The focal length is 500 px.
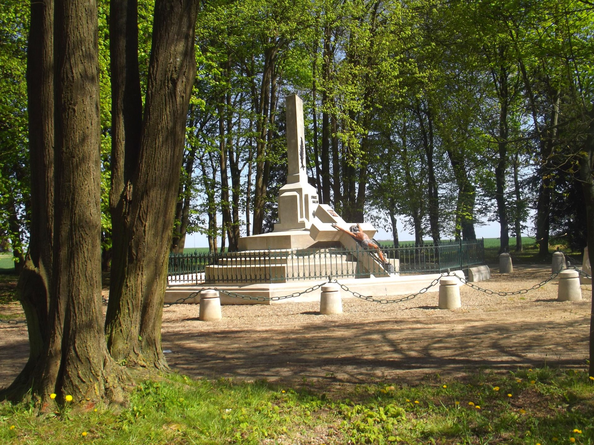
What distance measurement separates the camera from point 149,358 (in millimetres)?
5250

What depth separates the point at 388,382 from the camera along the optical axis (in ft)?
17.6

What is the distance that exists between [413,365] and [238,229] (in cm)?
2057

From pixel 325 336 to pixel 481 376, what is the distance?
3207 mm

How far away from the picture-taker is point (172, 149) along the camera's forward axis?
208 inches

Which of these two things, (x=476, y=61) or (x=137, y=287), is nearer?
(x=137, y=287)

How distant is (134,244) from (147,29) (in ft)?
44.6

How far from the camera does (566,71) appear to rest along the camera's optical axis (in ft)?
48.1

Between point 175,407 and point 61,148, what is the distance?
2.56 meters

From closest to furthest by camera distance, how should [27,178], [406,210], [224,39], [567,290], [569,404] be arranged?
[569,404] → [567,290] → [27,178] → [224,39] → [406,210]

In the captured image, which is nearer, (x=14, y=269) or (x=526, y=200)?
(x=526, y=200)

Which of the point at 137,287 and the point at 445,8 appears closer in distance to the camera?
the point at 137,287

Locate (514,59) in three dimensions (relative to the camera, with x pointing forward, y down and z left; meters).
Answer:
(19.64, -6.42, -8.54)

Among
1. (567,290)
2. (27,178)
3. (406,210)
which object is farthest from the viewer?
(406,210)

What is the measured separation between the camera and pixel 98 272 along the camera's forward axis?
4656 mm

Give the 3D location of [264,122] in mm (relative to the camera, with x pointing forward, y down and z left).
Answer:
(24906, -5001, 1611)

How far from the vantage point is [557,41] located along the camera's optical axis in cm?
1641

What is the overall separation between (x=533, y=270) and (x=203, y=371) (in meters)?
17.1

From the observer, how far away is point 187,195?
20.9 metres

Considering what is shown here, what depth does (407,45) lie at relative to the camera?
26.3 meters

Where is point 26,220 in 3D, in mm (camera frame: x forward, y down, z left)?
(15609, -63, 8457)

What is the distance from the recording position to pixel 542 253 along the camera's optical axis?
88.6 feet

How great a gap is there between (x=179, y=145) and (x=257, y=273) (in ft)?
27.5
